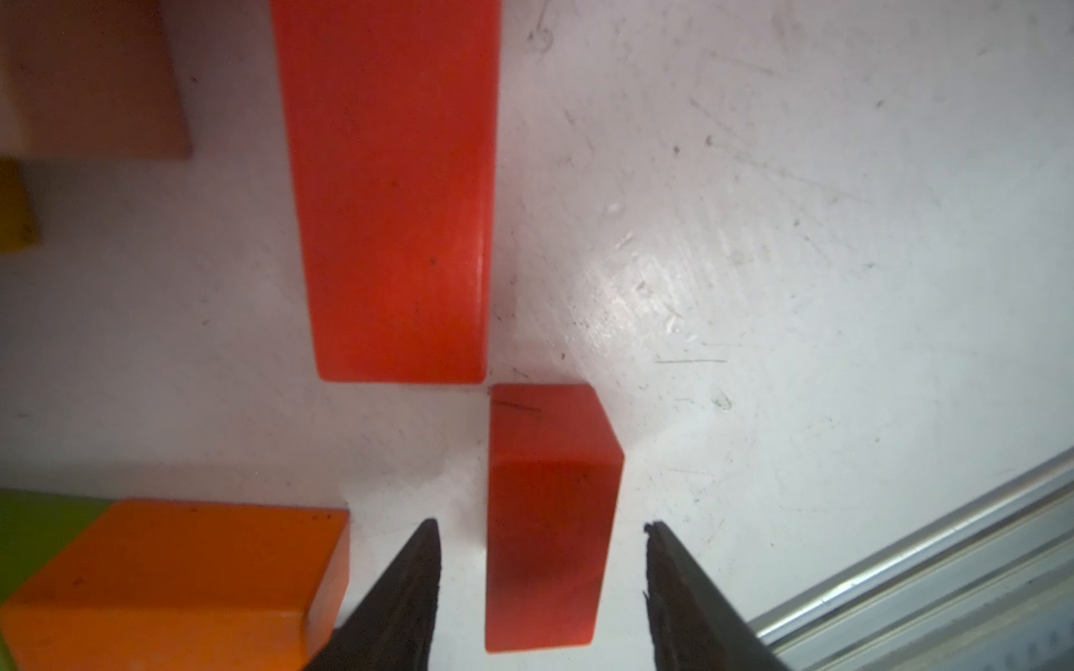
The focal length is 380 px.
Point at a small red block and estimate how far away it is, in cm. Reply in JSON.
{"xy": [550, 466], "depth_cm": 8.0}
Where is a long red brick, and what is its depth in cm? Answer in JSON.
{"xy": [395, 192], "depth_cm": 5.7}
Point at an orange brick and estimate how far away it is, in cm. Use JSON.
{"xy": [174, 576], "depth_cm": 8.8}
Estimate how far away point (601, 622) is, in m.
0.147
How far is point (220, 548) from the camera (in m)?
0.095
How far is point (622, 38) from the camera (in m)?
0.079
